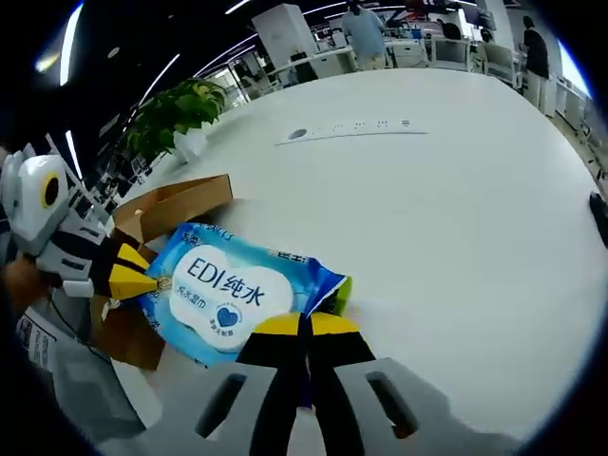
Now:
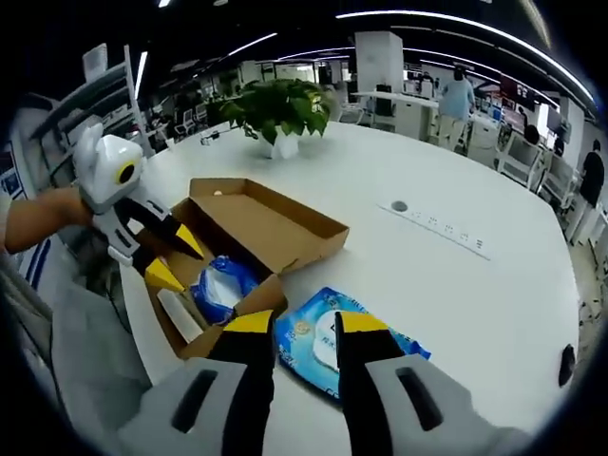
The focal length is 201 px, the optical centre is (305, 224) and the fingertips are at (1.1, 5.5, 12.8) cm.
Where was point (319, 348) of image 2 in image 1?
[174, 301]
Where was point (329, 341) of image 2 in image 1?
[185, 290]
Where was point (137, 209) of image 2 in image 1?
[74, 238]
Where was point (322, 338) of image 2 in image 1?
[178, 288]
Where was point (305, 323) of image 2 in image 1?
[167, 277]
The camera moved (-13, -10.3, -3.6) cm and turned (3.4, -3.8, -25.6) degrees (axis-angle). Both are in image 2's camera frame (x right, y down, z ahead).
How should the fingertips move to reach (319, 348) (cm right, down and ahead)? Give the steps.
In image 1: (174, 301)
Lens distortion: too large to triangulate
Estimated depth ≈ 18.7 cm
Right of the camera ≈ 1.6 cm
Down from the camera ≈ 13.4 cm
Offset = (right, down, depth) − fingertips = (1.6, 13.4, 18.7) − (1.1, 5.5, 12.8) = (0.5, 7.9, 5.9) cm
Would the fingertips close on that exact spot? no
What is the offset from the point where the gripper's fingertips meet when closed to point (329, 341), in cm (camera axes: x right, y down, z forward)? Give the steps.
In image 1: (185, 290)
Lens distortion: too large to triangulate
Estimated depth ≈ 19.3 cm
Right of the camera ≈ 2.7 cm
Down from the camera ≈ 12.9 cm
Offset = (right, down, depth) − fingertips = (2.7, 12.9, 19.3) − (1.1, 5.5, 12.8) = (1.6, 7.4, 6.5) cm
Would the fingertips close on that exact spot? no
